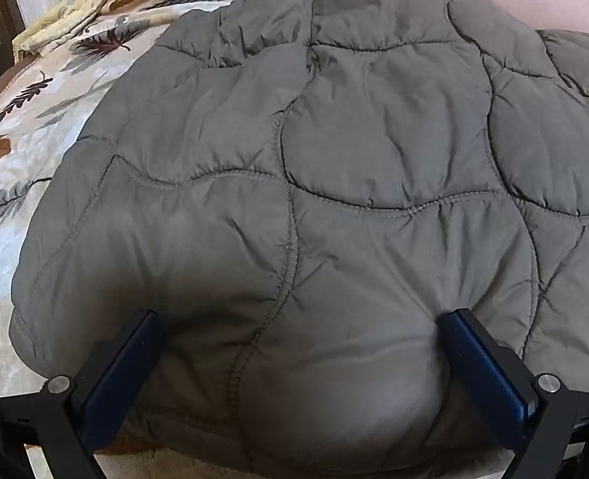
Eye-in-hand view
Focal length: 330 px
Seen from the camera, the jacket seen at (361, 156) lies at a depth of 11.9 cm.
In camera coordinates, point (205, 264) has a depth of 11.0 cm.
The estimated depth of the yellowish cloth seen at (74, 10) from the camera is 47.9 cm.
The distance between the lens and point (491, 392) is 6.9 cm.
